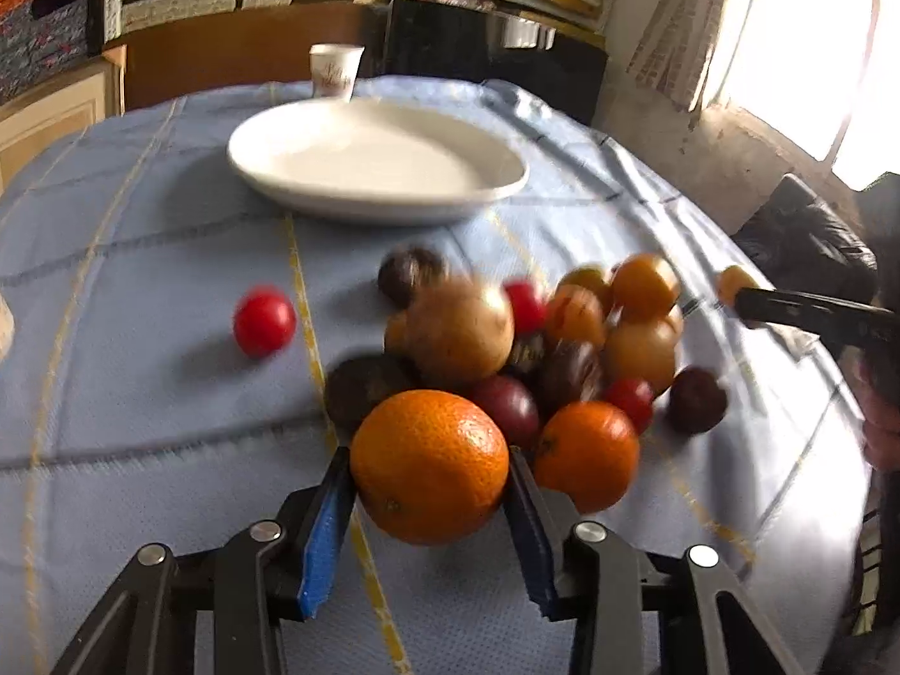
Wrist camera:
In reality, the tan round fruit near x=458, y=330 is 4.3 centimetres wide.
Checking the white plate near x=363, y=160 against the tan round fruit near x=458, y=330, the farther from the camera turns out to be the white plate.
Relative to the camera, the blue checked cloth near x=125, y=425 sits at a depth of 14.2 centimetres.
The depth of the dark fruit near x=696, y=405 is 17.7 centimetres.
